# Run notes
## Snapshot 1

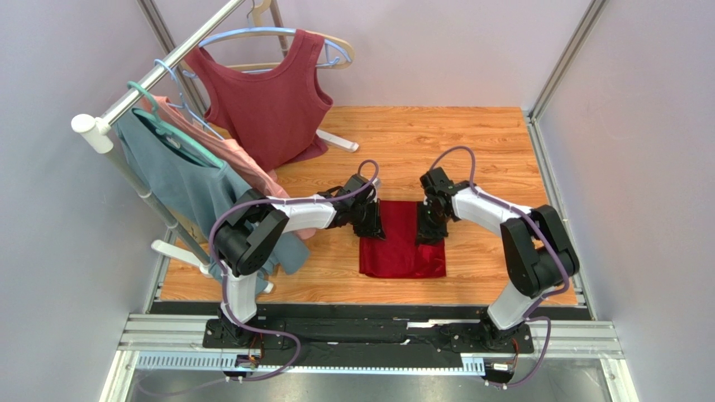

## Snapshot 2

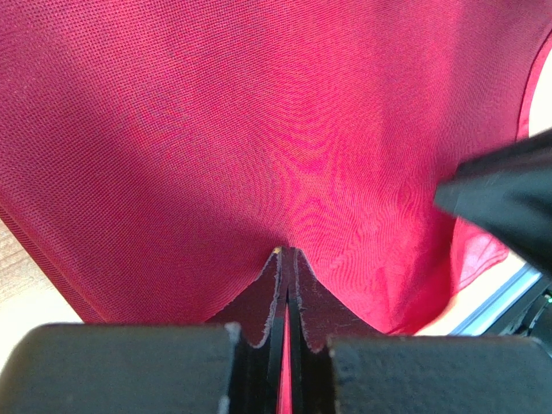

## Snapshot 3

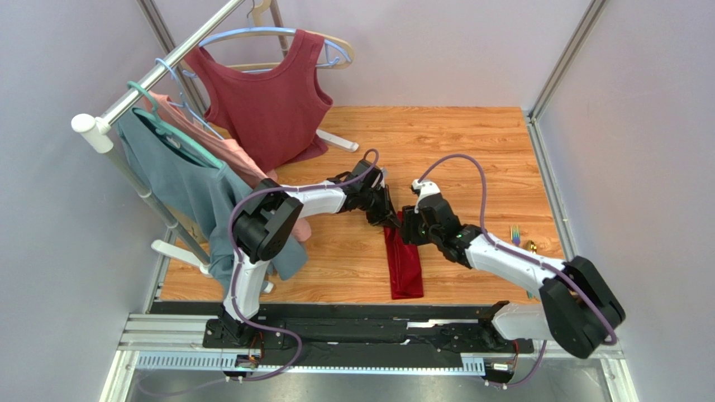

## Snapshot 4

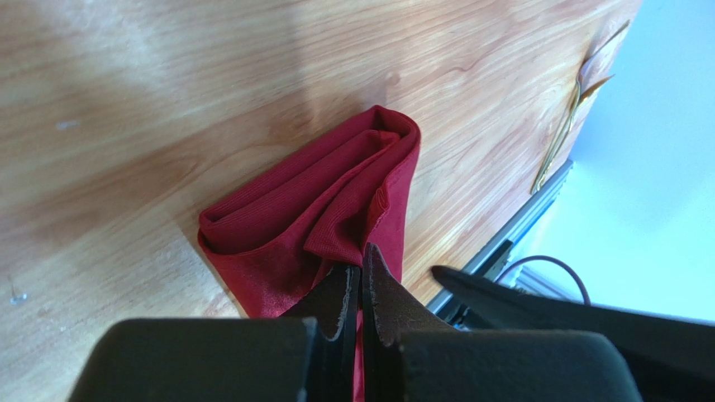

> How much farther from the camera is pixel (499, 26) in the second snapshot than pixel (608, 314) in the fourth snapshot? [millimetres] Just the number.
23
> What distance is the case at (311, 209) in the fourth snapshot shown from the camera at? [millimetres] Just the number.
126
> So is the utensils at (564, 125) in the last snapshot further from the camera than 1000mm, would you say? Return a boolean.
False
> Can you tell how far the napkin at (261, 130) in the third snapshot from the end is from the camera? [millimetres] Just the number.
124
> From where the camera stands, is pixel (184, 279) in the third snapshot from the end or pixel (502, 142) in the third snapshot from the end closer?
pixel (184, 279) in the third snapshot from the end
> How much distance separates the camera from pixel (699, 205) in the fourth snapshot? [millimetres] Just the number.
513
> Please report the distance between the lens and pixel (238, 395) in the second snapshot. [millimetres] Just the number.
37
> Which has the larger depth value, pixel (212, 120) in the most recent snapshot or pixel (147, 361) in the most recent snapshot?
pixel (212, 120) in the most recent snapshot
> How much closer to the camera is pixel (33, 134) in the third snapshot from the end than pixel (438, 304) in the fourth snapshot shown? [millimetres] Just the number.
304
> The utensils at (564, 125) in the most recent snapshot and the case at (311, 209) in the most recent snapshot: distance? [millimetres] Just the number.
375
